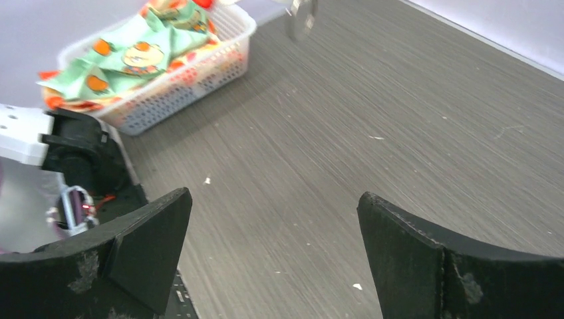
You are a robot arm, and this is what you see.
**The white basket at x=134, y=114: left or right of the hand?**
left

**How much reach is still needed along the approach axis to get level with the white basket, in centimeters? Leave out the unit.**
30.8

